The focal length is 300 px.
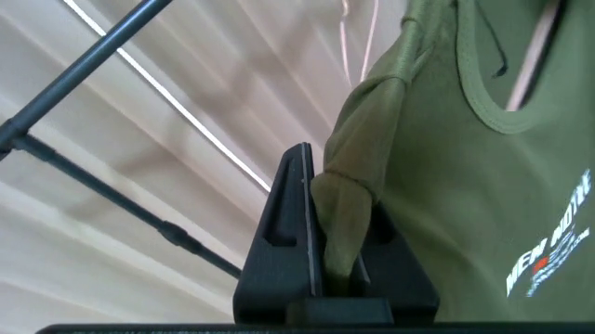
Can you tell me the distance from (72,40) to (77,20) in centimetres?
4.1

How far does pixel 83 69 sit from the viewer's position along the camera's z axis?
354 millimetres

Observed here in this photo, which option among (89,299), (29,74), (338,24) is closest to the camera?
(29,74)

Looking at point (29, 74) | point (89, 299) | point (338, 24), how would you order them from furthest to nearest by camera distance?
point (89, 299) > point (338, 24) > point (29, 74)

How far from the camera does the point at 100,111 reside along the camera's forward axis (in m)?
0.67

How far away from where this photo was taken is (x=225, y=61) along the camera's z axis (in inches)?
27.26

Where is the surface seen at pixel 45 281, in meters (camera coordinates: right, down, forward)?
(-0.684, 0.315, 0.828)

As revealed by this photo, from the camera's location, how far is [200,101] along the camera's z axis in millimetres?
717

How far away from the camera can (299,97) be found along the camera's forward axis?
80.5 centimetres

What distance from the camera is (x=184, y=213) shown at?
2.835 feet

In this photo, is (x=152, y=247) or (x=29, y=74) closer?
(x=29, y=74)

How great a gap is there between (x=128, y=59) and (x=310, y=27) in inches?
16.02

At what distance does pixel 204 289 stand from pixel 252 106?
2.224 ft

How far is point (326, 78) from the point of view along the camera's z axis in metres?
0.80

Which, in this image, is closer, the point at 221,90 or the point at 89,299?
the point at 221,90

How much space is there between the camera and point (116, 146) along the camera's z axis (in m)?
0.71

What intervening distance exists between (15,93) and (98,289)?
0.60m

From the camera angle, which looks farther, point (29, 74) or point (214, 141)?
point (214, 141)

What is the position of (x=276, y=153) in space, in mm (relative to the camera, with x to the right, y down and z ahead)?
(-52, -39, 872)

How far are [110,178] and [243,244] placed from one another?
0.44 metres

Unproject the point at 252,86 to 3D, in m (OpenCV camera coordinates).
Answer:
(-0.103, -0.197, 0.744)

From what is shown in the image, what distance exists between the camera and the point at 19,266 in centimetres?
78.3

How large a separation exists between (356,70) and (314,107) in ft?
0.48
